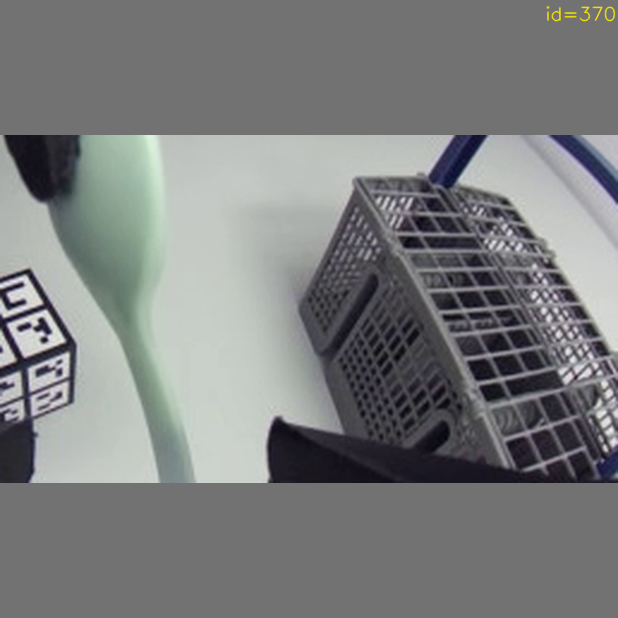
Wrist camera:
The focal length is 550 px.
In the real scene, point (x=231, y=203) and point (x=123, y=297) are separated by 40.9 centimetres, point to point.
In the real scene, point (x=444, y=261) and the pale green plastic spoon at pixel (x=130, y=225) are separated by 27.1 centimetres, point to point.
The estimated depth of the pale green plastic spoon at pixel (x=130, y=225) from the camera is 6.7 centimetres.
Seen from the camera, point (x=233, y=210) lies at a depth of 46.3 centimetres.
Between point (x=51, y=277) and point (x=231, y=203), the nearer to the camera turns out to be point (x=51, y=277).
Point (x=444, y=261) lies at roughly 31.6 centimetres from the camera.
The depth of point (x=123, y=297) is 7.2 centimetres.
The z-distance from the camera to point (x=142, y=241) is 6.8 centimetres.
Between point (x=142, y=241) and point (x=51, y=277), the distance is 32.1 centimetres.
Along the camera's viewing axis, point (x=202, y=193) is 46.4 centimetres out.
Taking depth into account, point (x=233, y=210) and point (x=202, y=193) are 3.2 centimetres apart.
